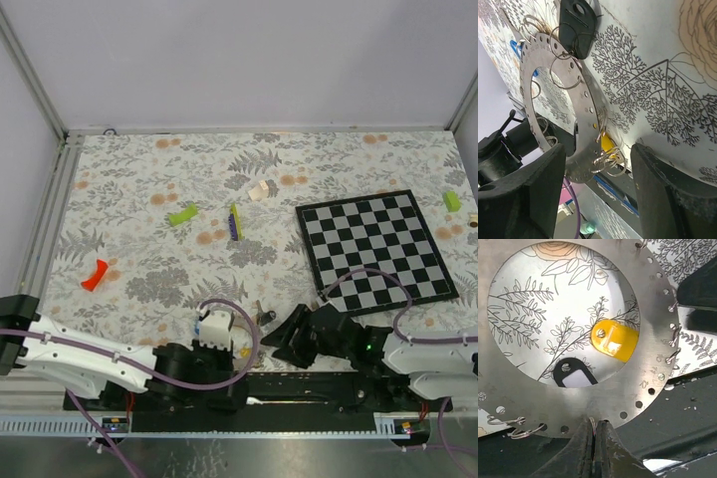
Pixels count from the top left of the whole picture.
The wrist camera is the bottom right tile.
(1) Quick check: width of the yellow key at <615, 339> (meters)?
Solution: Maybe 0.031 meters.
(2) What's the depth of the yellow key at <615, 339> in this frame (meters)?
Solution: Close to 0.190 meters.
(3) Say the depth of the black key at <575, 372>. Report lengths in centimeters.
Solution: Around 19.0 centimeters.
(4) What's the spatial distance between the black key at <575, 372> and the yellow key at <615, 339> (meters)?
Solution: About 0.034 meters, straight-line.
